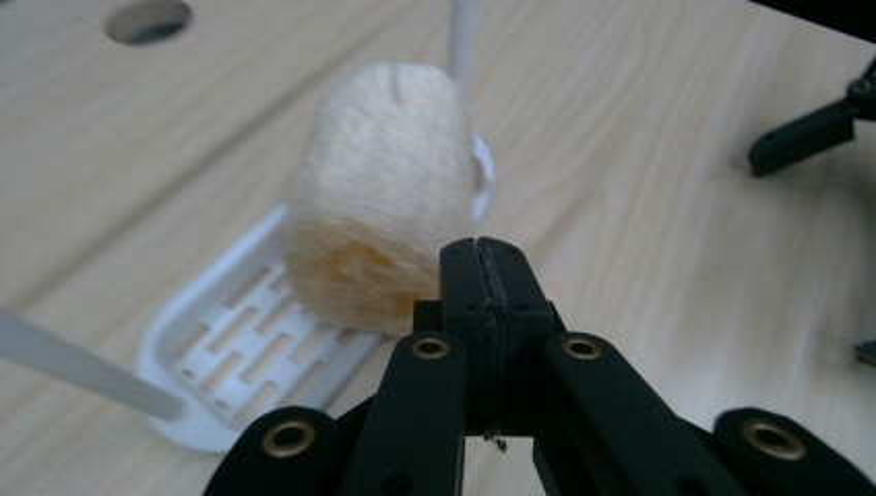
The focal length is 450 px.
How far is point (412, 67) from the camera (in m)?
0.164
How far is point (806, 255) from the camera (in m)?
0.204
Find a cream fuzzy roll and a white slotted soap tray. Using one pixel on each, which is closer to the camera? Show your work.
Cream fuzzy roll: pixel (381, 195), depth ≈ 13.7 cm
White slotted soap tray: pixel (238, 354), depth ≈ 16.9 cm
Comparison: 13.7 < 16.9
Closer: cream fuzzy roll
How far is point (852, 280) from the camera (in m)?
0.198
